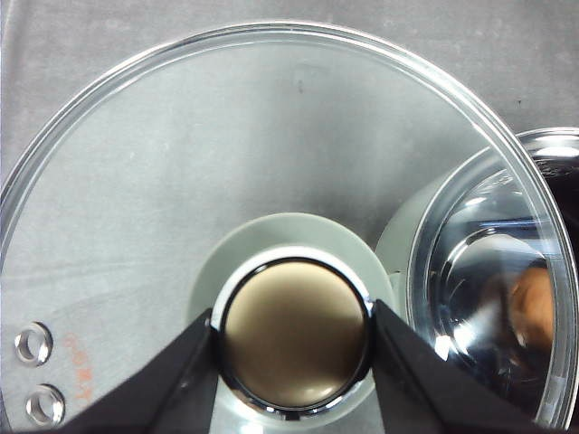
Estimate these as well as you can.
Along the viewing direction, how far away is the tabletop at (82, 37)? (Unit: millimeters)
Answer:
465 mm
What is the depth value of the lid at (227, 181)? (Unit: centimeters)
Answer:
42.7 cm
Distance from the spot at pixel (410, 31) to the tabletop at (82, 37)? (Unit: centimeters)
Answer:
37.0 cm
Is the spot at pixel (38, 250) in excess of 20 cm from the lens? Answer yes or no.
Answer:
yes
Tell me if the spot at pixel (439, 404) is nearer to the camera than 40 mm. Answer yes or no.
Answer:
no
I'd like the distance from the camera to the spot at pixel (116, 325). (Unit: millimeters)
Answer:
391 mm
